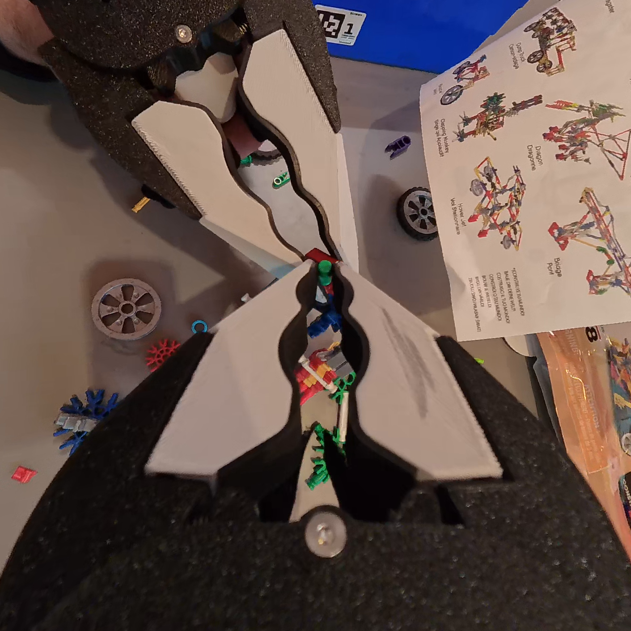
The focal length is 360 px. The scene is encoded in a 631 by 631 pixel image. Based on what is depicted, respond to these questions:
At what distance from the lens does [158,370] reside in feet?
0.283

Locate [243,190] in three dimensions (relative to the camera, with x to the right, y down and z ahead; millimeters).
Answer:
(-28, -50, 142)

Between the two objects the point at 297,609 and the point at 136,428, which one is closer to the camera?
the point at 297,609

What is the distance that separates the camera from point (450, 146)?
203 millimetres

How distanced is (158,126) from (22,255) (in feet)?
0.495

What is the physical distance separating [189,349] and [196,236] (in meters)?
0.178

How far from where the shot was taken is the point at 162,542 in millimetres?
52

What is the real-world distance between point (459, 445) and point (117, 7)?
6.46 inches

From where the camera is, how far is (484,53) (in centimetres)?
21.2

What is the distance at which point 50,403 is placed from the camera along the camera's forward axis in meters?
0.214

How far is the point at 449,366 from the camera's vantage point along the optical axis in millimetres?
85

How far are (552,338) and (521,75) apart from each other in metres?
0.205

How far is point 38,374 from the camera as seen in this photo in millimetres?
215

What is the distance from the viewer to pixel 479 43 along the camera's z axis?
29.4 centimetres

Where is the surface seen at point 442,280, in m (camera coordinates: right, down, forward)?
(0.108, -0.030, 0.298)

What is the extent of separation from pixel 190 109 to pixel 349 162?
18.3 centimetres

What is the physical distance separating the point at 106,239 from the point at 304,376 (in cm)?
15.5

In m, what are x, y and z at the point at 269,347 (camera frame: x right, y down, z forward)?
(-0.011, 0.008, 0.092)

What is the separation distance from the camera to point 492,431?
70 millimetres

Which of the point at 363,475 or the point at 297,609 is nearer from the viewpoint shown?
the point at 297,609
